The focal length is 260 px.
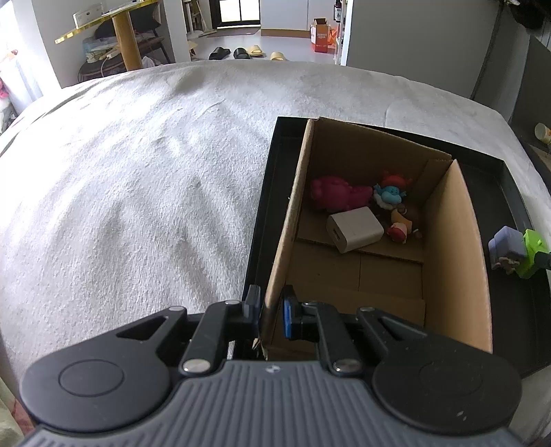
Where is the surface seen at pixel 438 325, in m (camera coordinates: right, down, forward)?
(0.147, 0.085, 0.179)

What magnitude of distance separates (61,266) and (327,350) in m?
0.37

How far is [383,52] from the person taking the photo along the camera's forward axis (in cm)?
120.2

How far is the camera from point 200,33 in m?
2.40

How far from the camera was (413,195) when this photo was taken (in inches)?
10.12

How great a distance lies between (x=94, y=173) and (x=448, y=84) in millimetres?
1958

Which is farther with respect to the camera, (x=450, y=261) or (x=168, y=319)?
(x=450, y=261)

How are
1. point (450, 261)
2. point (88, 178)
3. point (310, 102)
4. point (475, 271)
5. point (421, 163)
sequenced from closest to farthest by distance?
1. point (475, 271)
2. point (450, 261)
3. point (421, 163)
4. point (88, 178)
5. point (310, 102)

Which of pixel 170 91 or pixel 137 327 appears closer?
pixel 137 327

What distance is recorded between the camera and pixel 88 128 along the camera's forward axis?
1.547 feet

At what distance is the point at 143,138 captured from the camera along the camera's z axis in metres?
0.41

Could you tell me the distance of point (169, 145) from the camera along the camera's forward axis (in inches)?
15.32

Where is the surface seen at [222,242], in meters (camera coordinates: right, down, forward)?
(-0.054, 0.014, 0.278)

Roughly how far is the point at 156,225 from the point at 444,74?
187.1 centimetres

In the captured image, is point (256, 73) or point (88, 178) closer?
point (88, 178)

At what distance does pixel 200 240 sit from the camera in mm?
280

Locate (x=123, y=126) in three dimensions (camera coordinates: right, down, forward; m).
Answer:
(-0.319, -0.222, 0.452)

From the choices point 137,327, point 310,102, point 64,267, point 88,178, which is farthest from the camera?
point 310,102

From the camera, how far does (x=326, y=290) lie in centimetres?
23.1

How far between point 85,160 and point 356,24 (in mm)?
1560

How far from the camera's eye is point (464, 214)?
174 mm

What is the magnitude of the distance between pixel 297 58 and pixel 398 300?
217.1cm

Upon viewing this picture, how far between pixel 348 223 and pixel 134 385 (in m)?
0.23
